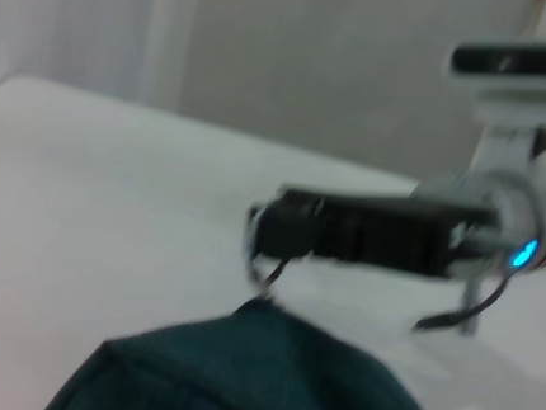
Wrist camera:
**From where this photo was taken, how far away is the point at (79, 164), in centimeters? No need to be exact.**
Approximately 69 cm.

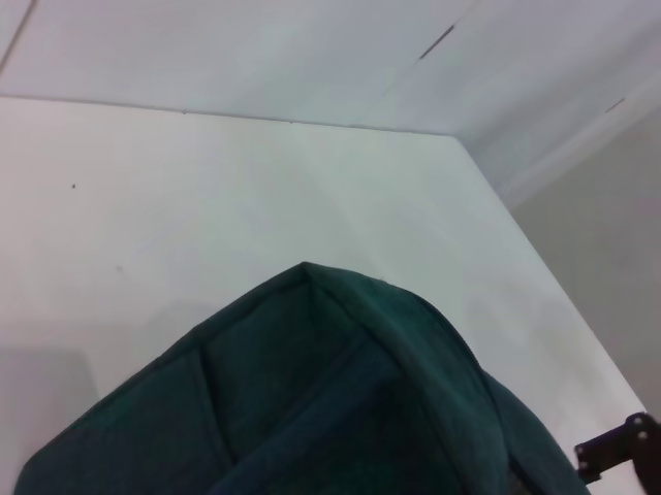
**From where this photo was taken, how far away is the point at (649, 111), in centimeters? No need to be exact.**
Approximately 147 cm.

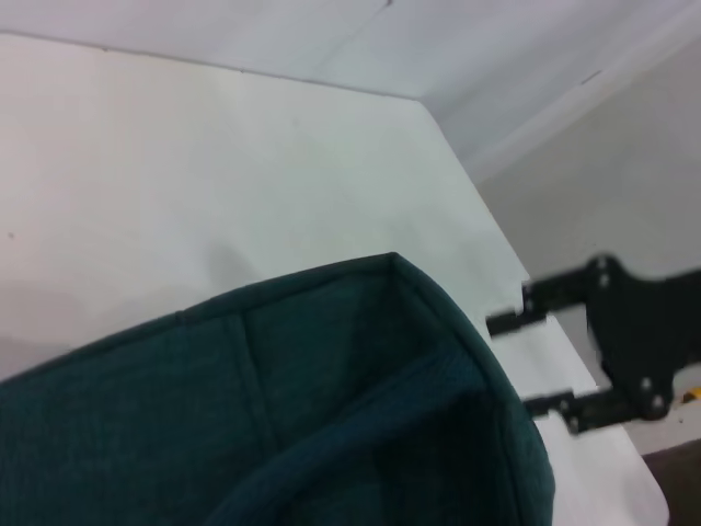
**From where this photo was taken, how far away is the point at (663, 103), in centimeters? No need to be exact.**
Approximately 149 cm.

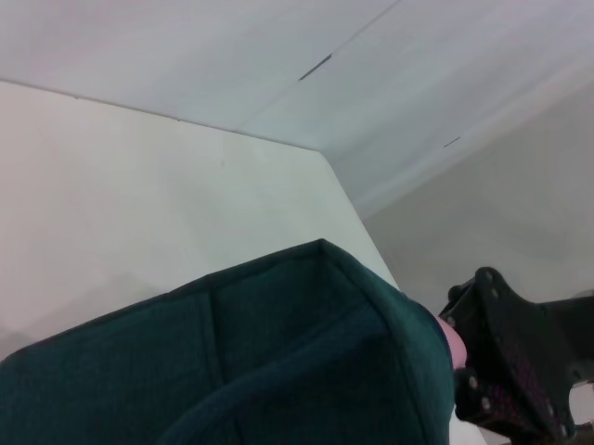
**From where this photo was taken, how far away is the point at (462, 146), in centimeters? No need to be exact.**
Approximately 143 cm.

